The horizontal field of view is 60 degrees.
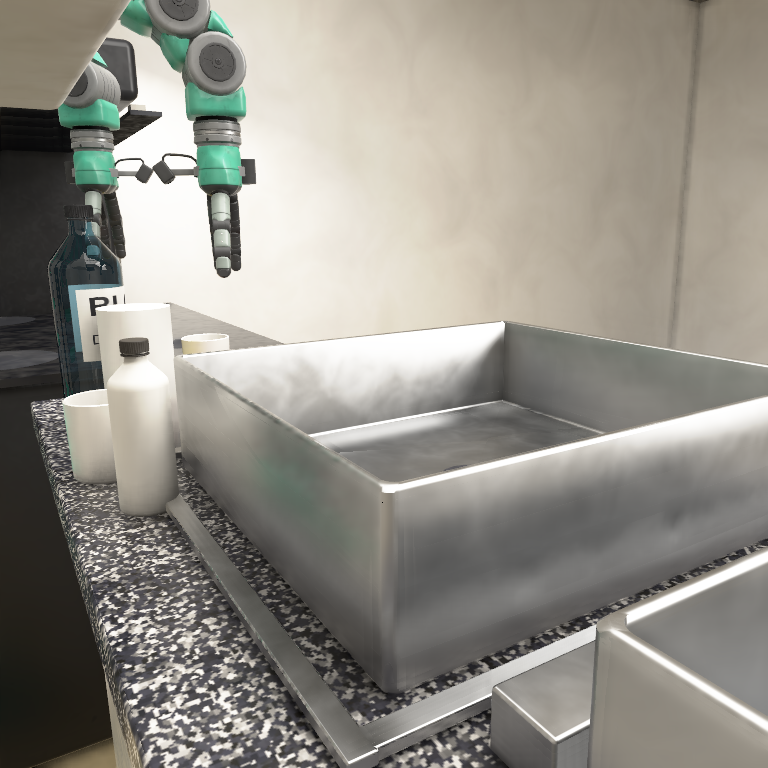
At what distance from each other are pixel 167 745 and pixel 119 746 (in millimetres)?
998

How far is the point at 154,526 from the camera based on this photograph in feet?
2.177

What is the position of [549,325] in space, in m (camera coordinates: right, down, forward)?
(1.042, -0.368, 4.208)

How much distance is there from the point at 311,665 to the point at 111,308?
0.585 metres

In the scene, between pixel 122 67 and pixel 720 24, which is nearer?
pixel 122 67

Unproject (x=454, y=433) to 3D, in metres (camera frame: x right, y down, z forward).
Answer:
(0.096, 0.068, 0.913)

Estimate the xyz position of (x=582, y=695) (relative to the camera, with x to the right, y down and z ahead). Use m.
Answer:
(0.107, 0.167, 0.359)

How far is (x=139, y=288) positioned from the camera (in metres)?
2.915

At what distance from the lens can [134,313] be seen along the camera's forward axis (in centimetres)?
82.3

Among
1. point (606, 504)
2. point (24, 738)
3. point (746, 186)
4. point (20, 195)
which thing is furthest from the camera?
point (746, 186)

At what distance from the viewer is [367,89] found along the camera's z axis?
3.281 meters

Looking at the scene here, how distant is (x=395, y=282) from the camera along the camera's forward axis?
3572mm

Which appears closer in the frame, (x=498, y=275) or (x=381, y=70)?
(x=381, y=70)

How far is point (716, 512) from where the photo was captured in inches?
22.11

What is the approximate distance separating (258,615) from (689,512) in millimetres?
349

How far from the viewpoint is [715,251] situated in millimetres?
4474

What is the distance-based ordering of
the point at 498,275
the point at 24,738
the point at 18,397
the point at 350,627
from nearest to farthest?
the point at 350,627, the point at 18,397, the point at 24,738, the point at 498,275

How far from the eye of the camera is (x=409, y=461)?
0.807m

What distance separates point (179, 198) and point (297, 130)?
2.145ft

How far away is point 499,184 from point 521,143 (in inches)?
10.85

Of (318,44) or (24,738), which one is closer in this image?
(24,738)

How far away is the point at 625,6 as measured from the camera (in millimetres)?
4026

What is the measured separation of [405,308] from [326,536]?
126.71 inches
